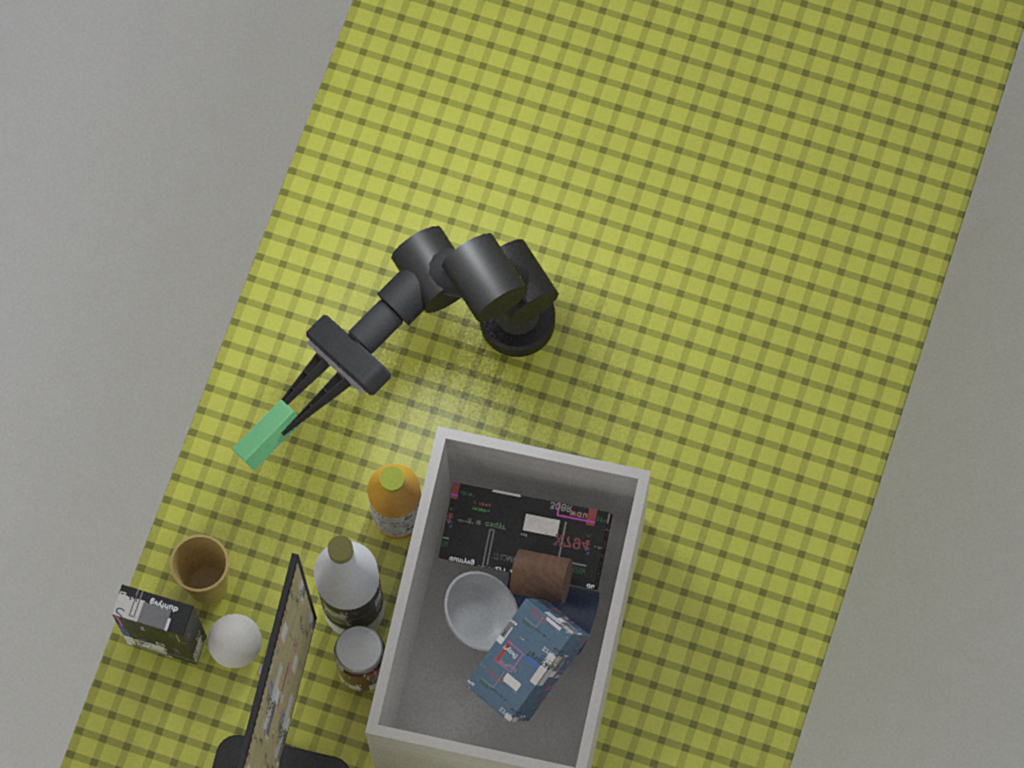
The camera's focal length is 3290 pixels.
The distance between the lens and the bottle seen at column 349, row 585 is 3.88 m.
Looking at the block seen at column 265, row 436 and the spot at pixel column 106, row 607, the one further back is the spot at pixel column 106, row 607.
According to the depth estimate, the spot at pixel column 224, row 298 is 5.01 m from the camera.
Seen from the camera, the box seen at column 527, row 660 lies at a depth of 3.88 m.
